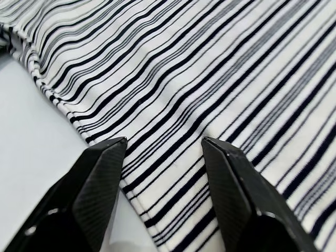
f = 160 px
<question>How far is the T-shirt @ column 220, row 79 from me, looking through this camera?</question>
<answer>113 mm</answer>
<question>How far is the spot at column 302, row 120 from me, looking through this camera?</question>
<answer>94 mm</answer>
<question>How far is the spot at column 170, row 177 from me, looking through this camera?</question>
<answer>94 mm</answer>
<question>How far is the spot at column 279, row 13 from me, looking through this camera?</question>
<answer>119 mm</answer>
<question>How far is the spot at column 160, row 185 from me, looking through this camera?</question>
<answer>93 mm</answer>
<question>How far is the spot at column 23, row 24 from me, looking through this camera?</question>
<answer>157 mm</answer>
